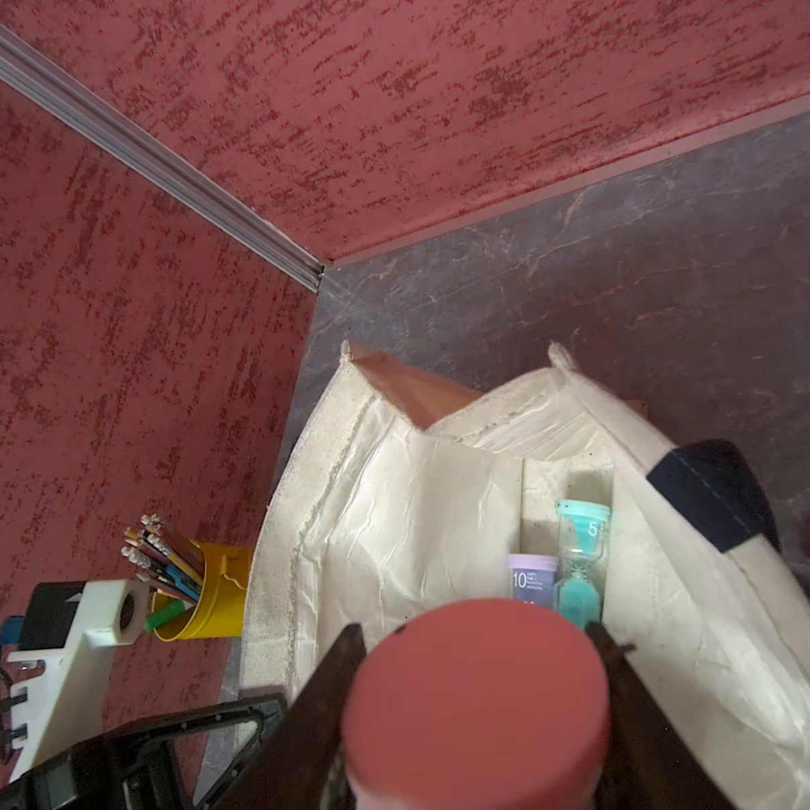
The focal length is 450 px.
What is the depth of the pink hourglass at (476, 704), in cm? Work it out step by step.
True size ≈ 4.1 cm
Edges: (345, 704), (609, 704)
Size in the image = 609 - 345 = 264 px
Distance = focal length × true size / size in the image = 450 × 4.1 / 264 = 7.0 cm
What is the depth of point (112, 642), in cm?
24.8
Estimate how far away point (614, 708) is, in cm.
7.2
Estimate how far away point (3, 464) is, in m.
0.459
